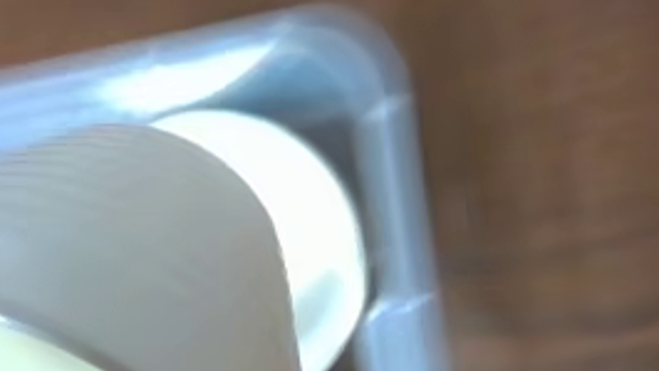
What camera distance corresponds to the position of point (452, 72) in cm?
35.7

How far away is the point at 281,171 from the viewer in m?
0.31

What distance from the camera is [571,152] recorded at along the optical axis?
34.7cm

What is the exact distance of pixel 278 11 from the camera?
372 millimetres

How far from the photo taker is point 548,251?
13.78 inches

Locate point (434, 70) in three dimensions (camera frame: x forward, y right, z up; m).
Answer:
(0.358, 0.046, 0.051)

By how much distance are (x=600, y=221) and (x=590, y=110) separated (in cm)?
4.7

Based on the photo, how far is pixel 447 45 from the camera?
357mm

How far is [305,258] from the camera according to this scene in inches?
12.12

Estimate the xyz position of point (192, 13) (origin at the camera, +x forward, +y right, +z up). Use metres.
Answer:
(0.381, -0.066, 0.082)

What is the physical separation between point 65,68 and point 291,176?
0.16m

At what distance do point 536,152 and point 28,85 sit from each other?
0.25 m

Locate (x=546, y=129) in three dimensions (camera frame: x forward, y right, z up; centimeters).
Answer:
(34.9, 9.3, 2.4)

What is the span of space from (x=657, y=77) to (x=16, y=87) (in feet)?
0.99

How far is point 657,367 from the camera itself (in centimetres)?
34.2

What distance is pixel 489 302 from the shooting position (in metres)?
0.36
